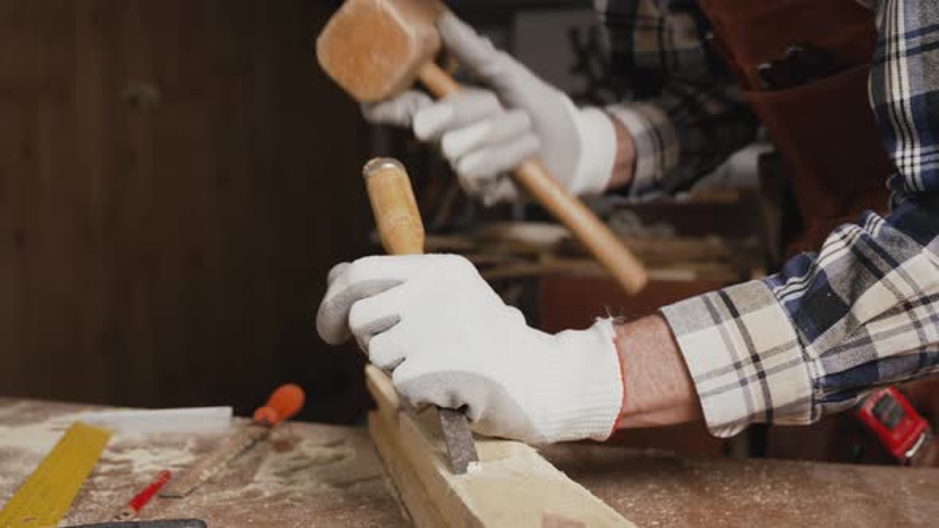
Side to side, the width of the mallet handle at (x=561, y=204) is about 24 mm.
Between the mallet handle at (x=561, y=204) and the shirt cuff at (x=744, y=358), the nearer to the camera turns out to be the shirt cuff.
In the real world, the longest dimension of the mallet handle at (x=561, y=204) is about 294 mm.
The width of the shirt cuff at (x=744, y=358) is 80 mm.
